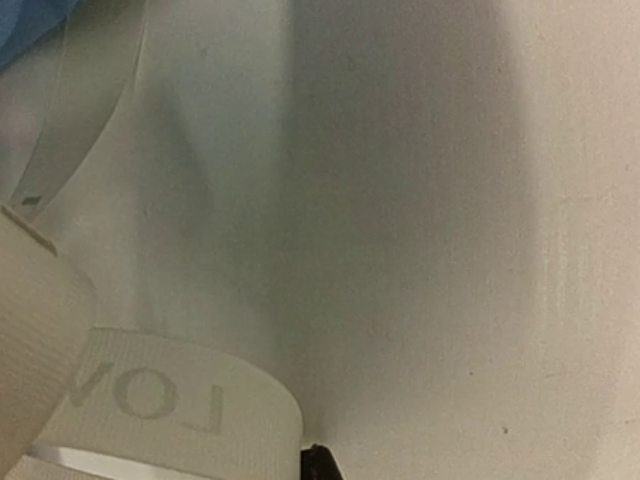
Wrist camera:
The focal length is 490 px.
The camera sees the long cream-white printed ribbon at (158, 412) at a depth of 0.071 meters.
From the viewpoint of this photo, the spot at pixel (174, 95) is 0.098 meters away.
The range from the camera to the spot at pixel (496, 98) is 0.087 meters.
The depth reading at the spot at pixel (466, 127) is 0.088 meters.
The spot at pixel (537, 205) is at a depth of 0.088 meters.
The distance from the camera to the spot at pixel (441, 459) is 0.097 meters.
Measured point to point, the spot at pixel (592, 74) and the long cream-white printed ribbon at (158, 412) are 0.100 meters apart.
